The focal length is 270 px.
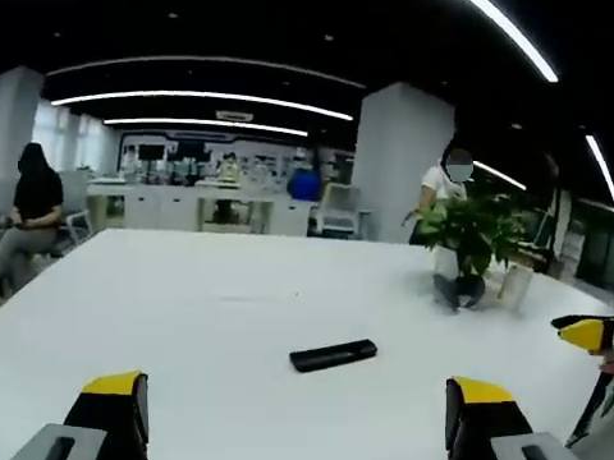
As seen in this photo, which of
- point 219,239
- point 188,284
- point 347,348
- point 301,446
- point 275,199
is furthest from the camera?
point 275,199

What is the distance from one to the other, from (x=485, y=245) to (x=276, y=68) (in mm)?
3356

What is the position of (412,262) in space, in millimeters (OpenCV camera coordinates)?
(420, 126, 1013)

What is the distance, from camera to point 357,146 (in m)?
3.606

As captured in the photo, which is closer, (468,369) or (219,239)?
(468,369)

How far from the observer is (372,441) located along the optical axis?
23.2 centimetres

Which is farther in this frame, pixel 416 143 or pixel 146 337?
pixel 416 143

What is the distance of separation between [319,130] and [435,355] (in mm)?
4667

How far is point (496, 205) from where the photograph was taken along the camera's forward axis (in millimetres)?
686

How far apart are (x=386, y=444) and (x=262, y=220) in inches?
114.03

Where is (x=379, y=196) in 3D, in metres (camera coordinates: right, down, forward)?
(0.839, -0.397, 3.051)

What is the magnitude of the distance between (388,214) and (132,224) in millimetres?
2677

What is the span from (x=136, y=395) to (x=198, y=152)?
481.0 centimetres

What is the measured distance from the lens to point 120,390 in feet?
0.229

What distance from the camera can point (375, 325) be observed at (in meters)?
0.514

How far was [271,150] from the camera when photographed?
14.808ft

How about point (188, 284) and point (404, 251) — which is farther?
point (404, 251)

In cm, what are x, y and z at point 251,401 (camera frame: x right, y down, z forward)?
(-6.7, 21.1, 27.9)

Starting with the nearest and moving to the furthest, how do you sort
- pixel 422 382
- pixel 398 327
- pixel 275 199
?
pixel 422 382 < pixel 398 327 < pixel 275 199

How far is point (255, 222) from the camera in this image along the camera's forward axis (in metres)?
3.351

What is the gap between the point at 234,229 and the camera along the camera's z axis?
11.496ft

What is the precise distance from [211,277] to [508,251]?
2.728 feet

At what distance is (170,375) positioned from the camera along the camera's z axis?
29.2 cm
